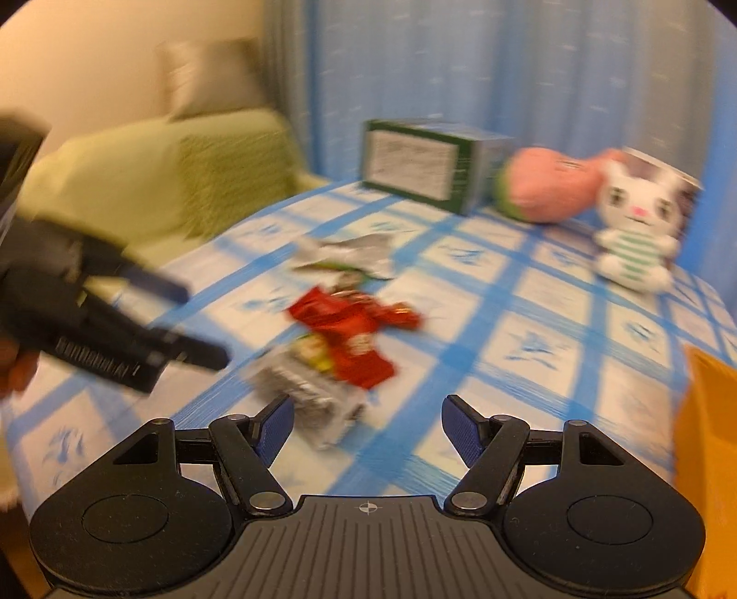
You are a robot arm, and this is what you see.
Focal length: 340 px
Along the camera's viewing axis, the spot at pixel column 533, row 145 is 67.9 cm out.
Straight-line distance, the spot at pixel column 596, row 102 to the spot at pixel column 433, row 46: 46.0 cm.
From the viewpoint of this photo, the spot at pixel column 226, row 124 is 106.3 cm away.
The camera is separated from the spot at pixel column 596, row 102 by 52.5 cm.
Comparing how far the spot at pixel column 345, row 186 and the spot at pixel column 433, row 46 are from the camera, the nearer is the spot at pixel column 345, row 186.
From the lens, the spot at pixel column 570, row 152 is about 62.7 cm away.
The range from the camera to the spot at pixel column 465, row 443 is 10.7 cm.
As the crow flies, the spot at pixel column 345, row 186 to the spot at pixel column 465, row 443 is 56.4 cm.
